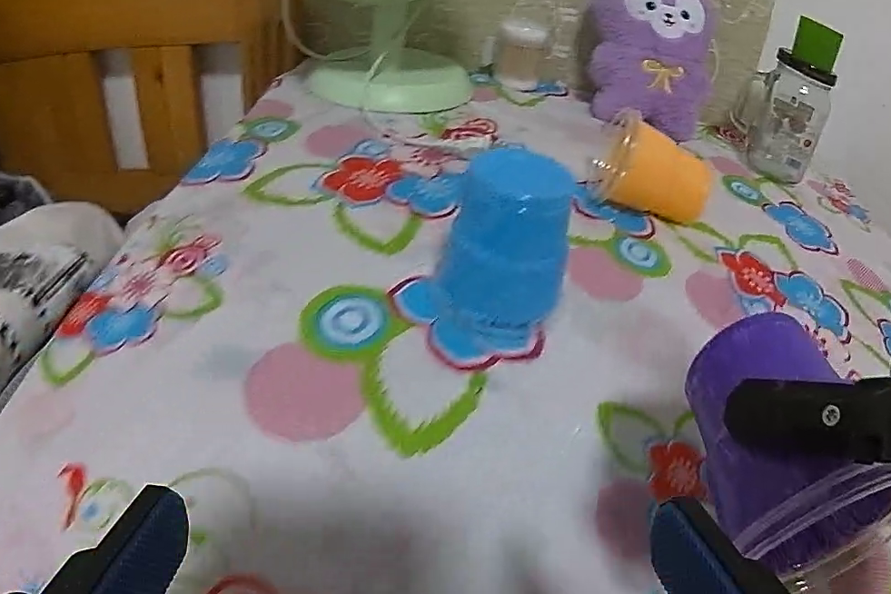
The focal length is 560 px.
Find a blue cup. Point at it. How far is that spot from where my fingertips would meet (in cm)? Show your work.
Where the fingertips would meet: pixel (414, 476), depth ≈ 13.1 cm
Blue cup: pixel (502, 260), depth ≈ 26.5 cm
Forward = object depth - fingertip depth = 26.5 - 13.1 = 13.4 cm
Right of the fingertips ≈ 4.2 cm
Down from the fingertips ≈ -6.8 cm
Distance = √(forward² + right² + down²) = √(13.4² + 4.2² + (-6.8)²) = 15.6 cm
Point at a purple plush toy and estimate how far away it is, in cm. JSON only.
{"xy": [648, 5], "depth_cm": 47.2}
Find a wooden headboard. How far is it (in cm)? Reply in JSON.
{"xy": [34, 43], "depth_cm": 57.6}
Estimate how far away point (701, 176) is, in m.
0.367
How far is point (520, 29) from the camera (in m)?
0.544
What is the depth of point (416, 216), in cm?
36.8
